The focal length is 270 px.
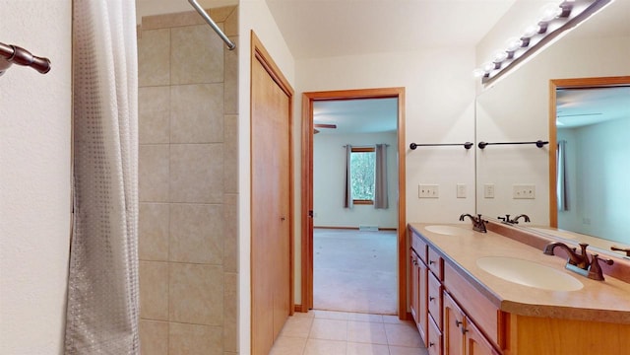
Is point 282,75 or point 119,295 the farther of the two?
point 282,75

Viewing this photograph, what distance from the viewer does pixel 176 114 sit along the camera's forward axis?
4.71 ft

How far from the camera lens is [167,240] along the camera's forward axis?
56.7 inches

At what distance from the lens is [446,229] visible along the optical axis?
2.19 m

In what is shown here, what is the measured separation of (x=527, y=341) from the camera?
0.83m

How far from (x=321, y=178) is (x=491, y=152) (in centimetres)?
493

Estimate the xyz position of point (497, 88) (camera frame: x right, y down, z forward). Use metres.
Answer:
(1.39, -0.68, 2.04)

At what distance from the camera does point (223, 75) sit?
1.36 m

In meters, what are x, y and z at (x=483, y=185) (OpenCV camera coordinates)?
(1.39, 0.07, 2.21)

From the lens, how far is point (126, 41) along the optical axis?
2.14ft

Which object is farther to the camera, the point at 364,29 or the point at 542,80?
the point at 364,29

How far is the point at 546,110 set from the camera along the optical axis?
1550 mm

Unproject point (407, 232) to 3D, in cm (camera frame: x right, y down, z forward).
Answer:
(81, 48, 237)

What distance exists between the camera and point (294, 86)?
2.53 meters

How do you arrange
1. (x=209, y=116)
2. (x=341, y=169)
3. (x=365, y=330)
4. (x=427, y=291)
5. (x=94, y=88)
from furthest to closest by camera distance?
1. (x=341, y=169)
2. (x=365, y=330)
3. (x=427, y=291)
4. (x=209, y=116)
5. (x=94, y=88)

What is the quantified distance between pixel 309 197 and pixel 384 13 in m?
1.56

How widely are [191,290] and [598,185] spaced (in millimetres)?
2017

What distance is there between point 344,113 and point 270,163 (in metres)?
3.19

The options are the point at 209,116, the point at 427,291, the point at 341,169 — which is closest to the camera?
the point at 209,116

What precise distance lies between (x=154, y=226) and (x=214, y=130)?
2.04 ft

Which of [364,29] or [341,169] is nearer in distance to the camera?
[364,29]

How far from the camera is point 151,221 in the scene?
1459mm

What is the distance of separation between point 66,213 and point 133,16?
0.50 metres
